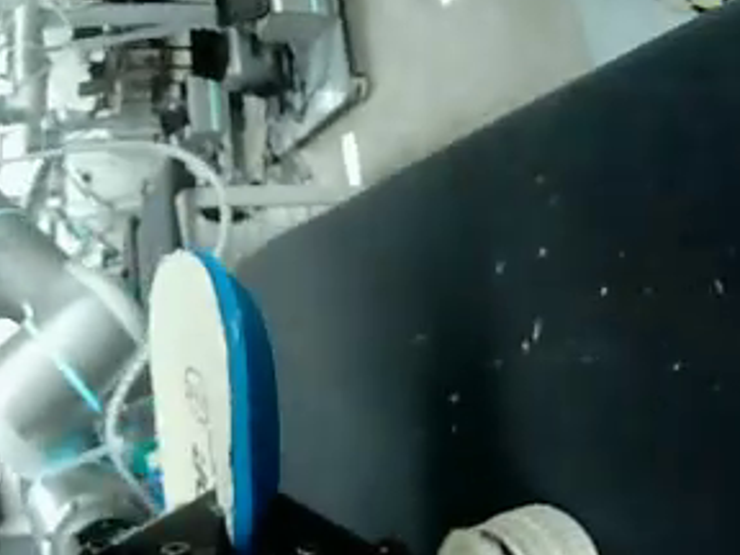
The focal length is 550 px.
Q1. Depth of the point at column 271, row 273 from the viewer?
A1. 0.579 m

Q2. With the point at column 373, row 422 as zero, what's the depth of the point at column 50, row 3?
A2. 1.104 m

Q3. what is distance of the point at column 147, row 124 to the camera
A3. 3.582 m

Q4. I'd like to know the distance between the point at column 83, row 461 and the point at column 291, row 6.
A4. 1.706 m

